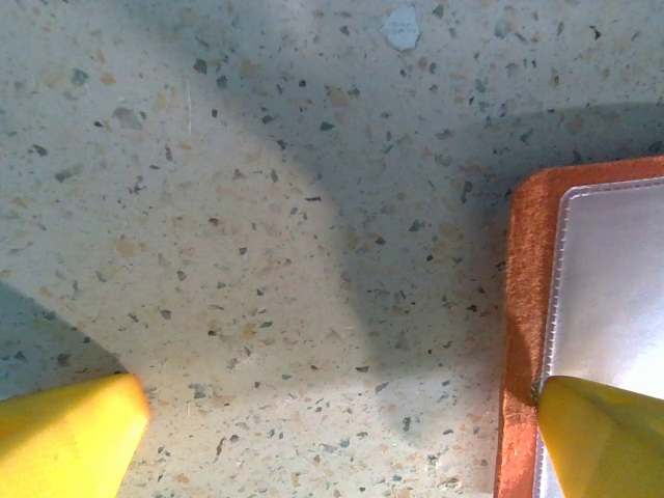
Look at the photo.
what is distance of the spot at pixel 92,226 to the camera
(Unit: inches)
3.2 inches.
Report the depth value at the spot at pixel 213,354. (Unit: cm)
9.2 centimetres.
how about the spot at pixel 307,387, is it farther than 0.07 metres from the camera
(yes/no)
Yes.
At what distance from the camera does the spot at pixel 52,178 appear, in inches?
3.0 inches.
